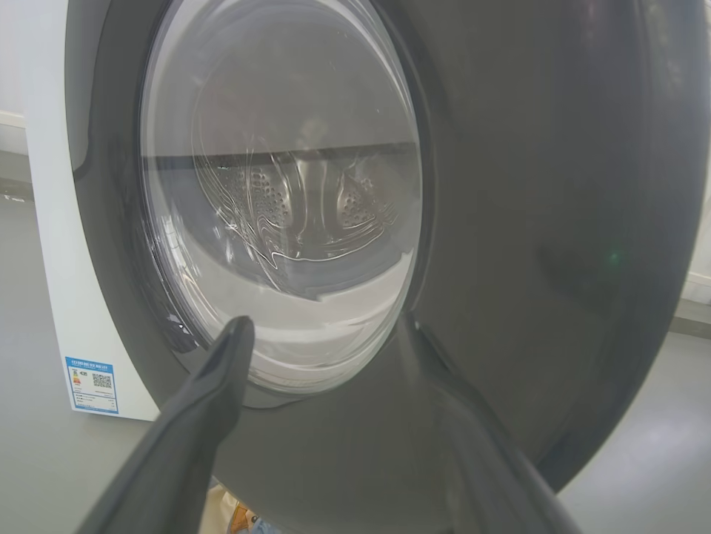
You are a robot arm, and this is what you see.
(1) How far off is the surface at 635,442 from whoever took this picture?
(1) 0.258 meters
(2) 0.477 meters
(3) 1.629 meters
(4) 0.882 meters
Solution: (4) 0.882 meters
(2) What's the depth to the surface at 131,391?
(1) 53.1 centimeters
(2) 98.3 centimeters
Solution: (1) 53.1 centimeters
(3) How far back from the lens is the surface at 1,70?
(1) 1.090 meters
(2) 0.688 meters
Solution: (1) 1.090 meters
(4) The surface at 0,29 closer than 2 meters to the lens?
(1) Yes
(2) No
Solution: (1) Yes
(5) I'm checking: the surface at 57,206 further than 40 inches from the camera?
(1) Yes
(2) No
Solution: (2) No
